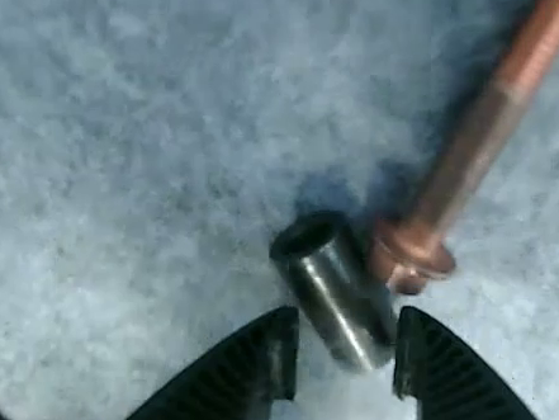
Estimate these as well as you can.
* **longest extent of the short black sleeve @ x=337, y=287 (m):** 0.04
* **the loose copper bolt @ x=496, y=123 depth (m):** 0.11
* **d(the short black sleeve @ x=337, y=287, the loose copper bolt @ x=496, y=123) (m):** 0.05
